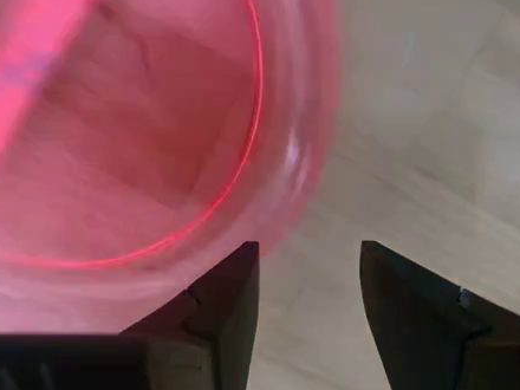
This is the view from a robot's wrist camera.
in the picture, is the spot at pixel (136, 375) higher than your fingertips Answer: No.
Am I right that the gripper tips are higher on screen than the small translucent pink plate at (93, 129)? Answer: No.
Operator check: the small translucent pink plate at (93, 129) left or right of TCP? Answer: Left.
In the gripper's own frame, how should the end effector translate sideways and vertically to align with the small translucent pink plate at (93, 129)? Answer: Left by 63 millimetres and up by 33 millimetres.
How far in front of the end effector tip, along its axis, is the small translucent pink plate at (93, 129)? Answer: Approximately 14 millimetres.
